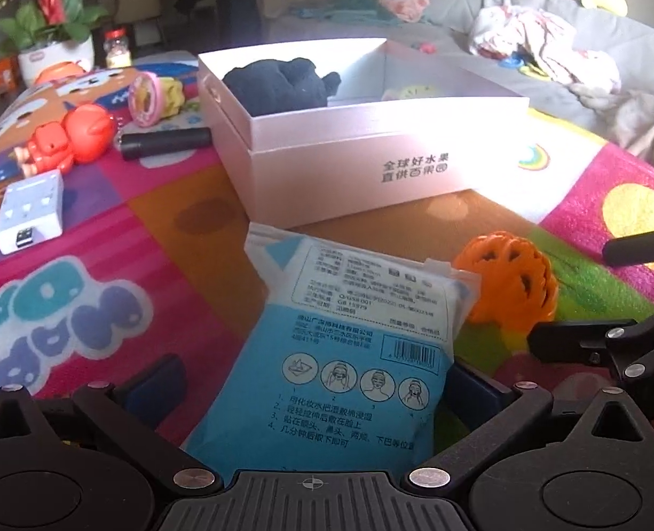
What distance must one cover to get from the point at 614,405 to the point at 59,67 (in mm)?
1024

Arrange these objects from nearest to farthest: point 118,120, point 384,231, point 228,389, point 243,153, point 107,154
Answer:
point 228,389
point 243,153
point 384,231
point 107,154
point 118,120

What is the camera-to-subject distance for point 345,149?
203 mm

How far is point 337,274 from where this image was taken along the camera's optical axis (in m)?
0.128

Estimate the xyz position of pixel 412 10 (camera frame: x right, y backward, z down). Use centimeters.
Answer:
(37.9, -141.9, -108.5)

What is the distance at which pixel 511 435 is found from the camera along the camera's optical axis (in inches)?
2.82

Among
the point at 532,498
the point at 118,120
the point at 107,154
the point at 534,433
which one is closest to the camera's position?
the point at 532,498

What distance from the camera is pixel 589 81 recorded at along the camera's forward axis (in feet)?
2.621

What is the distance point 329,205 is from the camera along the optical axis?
8.73 inches

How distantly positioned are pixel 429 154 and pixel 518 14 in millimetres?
1092

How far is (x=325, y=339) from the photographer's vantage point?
109 millimetres

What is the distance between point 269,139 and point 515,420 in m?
0.159

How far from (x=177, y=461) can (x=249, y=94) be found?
230mm

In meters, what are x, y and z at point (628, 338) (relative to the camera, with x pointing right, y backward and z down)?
(0.107, -0.109, 0.026)

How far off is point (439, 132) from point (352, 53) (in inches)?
7.53

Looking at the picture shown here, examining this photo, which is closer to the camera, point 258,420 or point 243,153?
point 258,420

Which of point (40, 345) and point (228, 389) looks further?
point (40, 345)

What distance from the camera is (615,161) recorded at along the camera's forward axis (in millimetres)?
306

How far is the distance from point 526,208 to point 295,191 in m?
0.162

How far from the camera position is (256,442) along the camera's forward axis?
0.086m

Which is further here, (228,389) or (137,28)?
(137,28)

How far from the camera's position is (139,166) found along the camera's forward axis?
285 millimetres

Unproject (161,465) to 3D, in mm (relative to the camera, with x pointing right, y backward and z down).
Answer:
(-30, -61, 37)
